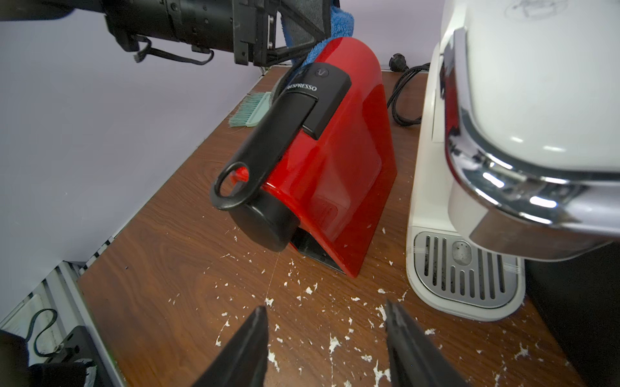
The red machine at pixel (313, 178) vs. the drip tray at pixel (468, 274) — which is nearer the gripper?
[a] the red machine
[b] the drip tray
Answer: [a] the red machine
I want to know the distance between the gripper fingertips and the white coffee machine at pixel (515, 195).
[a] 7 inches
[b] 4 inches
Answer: [b] 4 inches
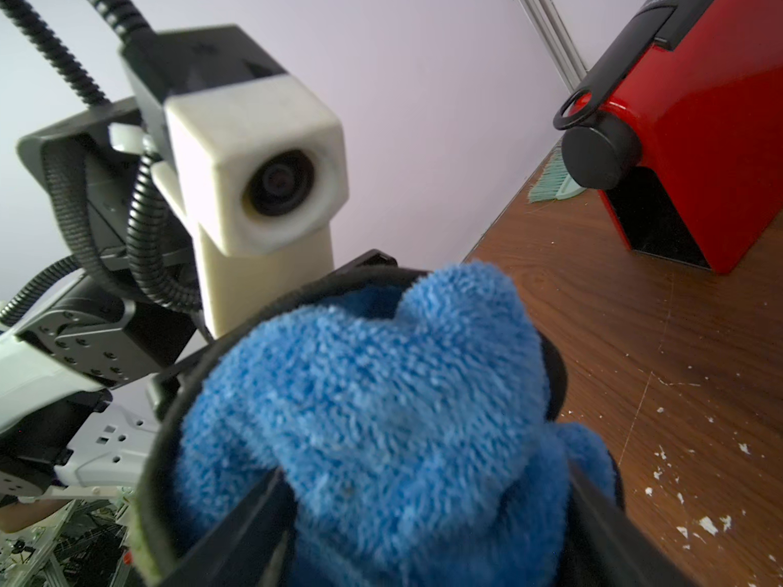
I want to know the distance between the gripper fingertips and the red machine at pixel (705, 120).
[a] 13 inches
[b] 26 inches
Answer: [a] 13 inches
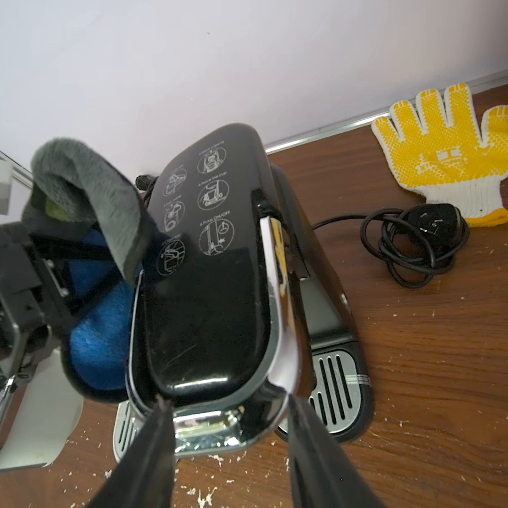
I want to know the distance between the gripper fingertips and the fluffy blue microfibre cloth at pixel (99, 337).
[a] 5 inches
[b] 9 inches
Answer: [a] 5 inches
